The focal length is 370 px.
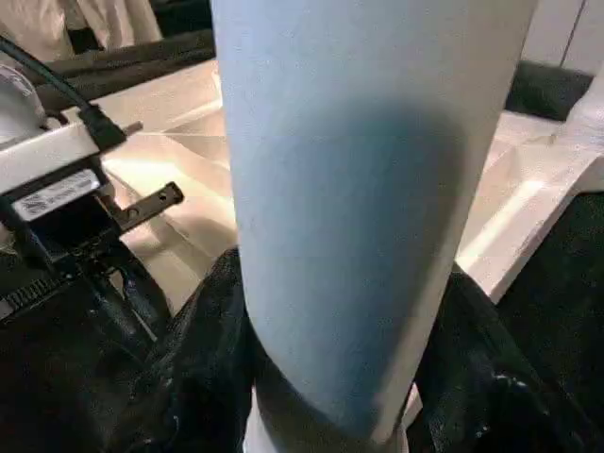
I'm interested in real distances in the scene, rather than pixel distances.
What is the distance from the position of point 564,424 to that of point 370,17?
0.062m

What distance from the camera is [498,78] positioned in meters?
0.049

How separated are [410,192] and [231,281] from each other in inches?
1.64

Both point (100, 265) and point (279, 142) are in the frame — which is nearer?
point (279, 142)

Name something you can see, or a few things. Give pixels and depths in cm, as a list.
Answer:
- tube [360, 190]: 5.2 cm

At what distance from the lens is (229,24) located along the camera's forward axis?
0.159 feet

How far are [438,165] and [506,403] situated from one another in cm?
4.0

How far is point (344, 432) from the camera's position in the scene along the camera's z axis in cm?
7.4

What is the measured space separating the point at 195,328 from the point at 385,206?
39mm

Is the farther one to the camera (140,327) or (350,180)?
(140,327)

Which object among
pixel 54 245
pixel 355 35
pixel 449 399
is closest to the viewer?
pixel 355 35

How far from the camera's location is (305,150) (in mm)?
51

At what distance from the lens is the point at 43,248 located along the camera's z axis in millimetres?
203

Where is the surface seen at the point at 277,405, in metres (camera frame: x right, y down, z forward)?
(-0.005, 0.036, 0.076)

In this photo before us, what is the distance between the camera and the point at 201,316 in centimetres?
6.8

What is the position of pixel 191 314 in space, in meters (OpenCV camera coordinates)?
(-0.021, 0.016, 0.069)

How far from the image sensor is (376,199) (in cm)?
5.2

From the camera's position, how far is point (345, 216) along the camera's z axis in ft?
0.176
